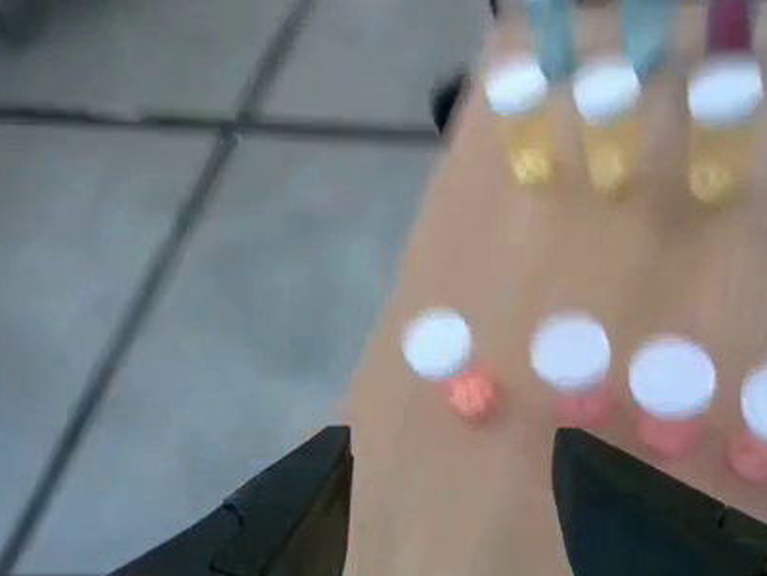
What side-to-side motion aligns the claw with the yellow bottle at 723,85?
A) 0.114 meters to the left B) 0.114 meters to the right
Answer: B
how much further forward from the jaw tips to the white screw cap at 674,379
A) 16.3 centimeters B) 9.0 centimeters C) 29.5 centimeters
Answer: B
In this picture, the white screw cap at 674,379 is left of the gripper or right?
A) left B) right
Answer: B
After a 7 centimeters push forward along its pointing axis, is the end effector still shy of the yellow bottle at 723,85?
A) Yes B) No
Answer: A
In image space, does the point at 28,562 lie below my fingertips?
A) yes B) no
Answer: A
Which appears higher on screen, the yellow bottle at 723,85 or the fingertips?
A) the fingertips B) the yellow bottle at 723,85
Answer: B
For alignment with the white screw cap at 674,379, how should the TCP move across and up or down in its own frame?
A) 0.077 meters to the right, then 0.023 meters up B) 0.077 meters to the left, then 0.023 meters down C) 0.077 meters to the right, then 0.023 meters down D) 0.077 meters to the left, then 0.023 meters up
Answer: C
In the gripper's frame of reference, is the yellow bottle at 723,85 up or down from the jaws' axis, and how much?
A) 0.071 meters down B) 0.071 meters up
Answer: B
